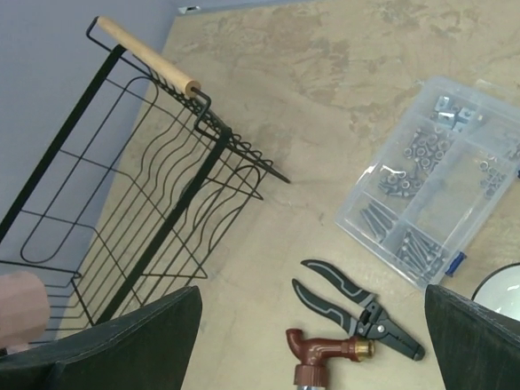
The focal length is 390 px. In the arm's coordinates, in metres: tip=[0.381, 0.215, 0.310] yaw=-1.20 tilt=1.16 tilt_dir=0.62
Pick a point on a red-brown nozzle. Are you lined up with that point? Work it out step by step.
Red-brown nozzle: pixel (312, 350)
Spot straight below the gripper: (454, 318)
Error right in the image ≈ -0.153 m
Error up in the image ≈ -0.030 m
Image right, in the arm's axes = (cos(yaw), sin(yaw)) = (cos(-1.20), sin(-1.20)) = (0.362, -0.932)
Image up, in the arm's axes = (-sin(yaw), cos(yaw)) = (0.932, 0.362)
Move = error right * image right + error up * image up = -0.153 * (0.362, -0.932) + (-0.030) * (0.932, 0.362) = (-0.083, 0.132) m
Target = tip + move = (0.381, 0.215) + (-0.083, 0.132) = (0.298, 0.347) m
Length of the move = sqrt((-0.083)^2 + 0.132^2) = 0.156 m
Lined up (within 0.02 m)? 0.156 >= 0.02, so no
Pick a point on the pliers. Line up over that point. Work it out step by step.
Pliers: pixel (373, 327)
Spot straight below the gripper: (454, 318)
Error right in the image ≈ -0.086 m
Error up in the image ≈ -0.006 m
Image right, in the arm's axes = (cos(yaw), sin(yaw)) = (cos(-1.20), sin(-1.20)) = (0.362, -0.932)
Image up, in the arm's axes = (-sin(yaw), cos(yaw)) = (0.932, 0.362)
Move = error right * image right + error up * image up = -0.086 * (0.362, -0.932) + (-0.006) * (0.932, 0.362) = (-0.037, 0.078) m
Target = tip + move = (0.381, 0.215) + (-0.037, 0.078) = (0.344, 0.293) m
Length of the move = sqrt((-0.037)^2 + 0.078^2) = 0.086 m
Lined up already (within 0.02 m)? 0.086 >= 0.02, so no
